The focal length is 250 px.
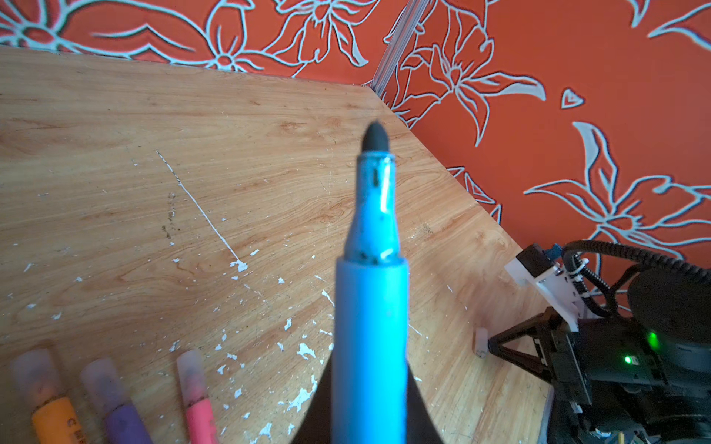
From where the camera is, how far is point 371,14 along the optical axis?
0.626 metres

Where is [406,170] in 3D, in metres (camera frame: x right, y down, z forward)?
(0.099, -0.090, 0.552)

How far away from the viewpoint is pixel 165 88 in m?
0.372

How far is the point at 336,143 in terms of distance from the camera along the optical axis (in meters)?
0.492

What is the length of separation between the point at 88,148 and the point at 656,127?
0.856 m

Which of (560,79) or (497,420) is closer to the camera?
(497,420)

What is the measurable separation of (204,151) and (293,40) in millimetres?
352

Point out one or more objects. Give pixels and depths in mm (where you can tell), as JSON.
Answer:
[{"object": "blue pen", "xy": [369, 315]}, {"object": "tabletop", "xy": [115, 154], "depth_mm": 279}]

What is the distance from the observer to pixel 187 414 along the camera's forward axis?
0.591ft

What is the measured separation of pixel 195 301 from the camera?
230 mm

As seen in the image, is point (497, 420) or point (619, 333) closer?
point (619, 333)

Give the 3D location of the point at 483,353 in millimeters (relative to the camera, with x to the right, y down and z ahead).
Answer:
(164, 178, 337)

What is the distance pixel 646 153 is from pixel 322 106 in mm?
640

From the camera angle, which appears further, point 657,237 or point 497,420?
point 657,237

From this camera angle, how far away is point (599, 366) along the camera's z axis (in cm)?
25.1

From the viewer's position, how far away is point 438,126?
723mm

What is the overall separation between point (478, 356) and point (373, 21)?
724 mm

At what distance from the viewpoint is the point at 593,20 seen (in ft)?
1.546
